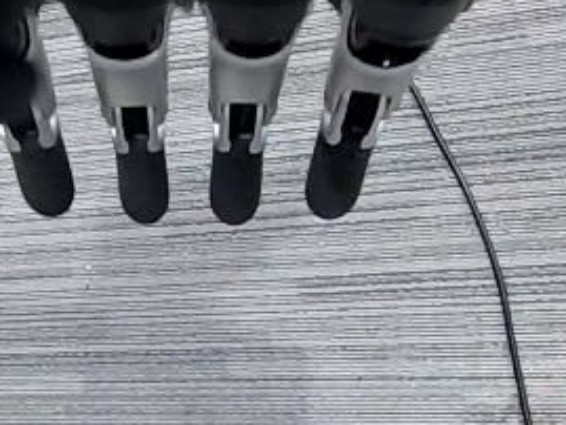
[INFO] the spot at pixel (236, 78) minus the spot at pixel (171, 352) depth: -43.0 centimeters
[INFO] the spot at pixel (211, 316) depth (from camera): 59.5 centimeters
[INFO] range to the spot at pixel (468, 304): 57.7 centimeters
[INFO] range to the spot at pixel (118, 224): 63.2 centimeters
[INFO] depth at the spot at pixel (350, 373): 56.9 centimeters
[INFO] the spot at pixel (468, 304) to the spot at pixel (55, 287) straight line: 37.4 centimeters
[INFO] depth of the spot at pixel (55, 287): 62.1 centimeters
